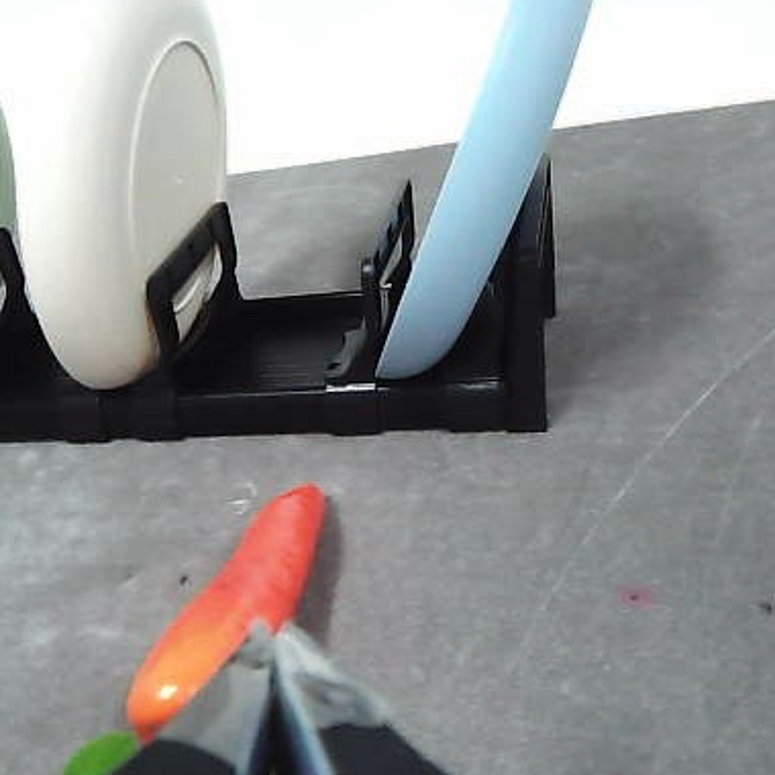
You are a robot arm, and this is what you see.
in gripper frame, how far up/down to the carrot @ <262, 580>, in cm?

down 6.6 cm

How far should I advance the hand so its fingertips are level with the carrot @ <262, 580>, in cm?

14.9 cm

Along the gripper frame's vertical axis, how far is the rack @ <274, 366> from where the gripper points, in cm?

down 4.5 cm

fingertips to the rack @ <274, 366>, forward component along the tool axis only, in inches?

13.5 in

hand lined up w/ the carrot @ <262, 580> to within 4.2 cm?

no

